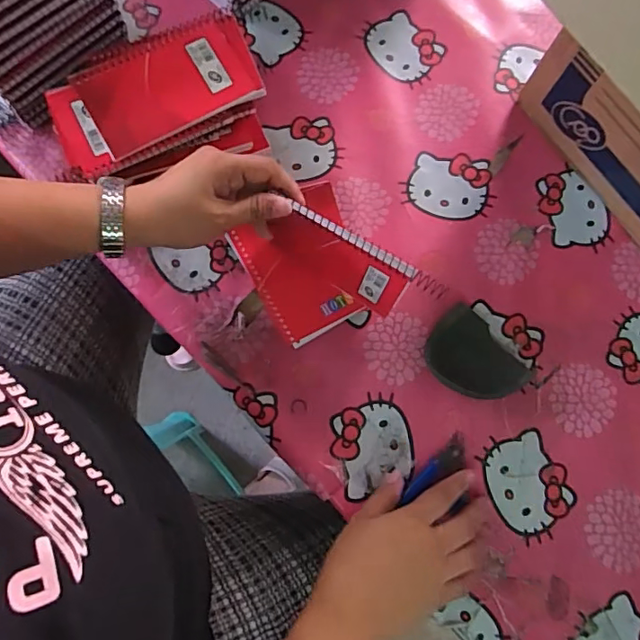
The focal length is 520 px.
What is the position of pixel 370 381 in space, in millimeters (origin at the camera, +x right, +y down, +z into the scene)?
(46, 56, 477)

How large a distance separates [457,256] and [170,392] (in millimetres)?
825

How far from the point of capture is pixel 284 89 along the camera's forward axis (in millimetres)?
544

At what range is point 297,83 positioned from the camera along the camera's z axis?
1.794ft

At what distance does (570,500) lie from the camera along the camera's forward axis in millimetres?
461

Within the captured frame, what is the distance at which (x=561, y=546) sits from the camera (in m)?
0.450

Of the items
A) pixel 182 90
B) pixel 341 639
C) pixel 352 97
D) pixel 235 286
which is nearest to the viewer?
pixel 341 639

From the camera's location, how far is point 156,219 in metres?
0.383

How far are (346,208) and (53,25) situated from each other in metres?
0.299

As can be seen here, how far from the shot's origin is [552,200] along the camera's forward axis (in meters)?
0.530

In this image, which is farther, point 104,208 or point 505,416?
point 505,416

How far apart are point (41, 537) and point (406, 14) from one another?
0.592 metres

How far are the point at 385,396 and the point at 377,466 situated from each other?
61 millimetres

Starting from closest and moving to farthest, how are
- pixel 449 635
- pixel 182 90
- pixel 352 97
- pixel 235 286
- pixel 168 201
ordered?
pixel 168 201
pixel 182 90
pixel 235 286
pixel 352 97
pixel 449 635

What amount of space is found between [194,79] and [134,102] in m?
0.054

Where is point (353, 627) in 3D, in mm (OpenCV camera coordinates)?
(22, 204, 348)

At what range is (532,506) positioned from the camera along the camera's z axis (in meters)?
0.458

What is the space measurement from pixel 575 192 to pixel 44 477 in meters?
0.529

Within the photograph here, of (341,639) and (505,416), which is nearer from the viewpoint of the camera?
(341,639)

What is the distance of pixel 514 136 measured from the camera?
1.771 ft

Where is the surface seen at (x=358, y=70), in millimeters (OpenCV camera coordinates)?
(41, -266, 554)

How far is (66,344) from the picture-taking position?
49.6 cm

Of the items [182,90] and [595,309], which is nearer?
[182,90]
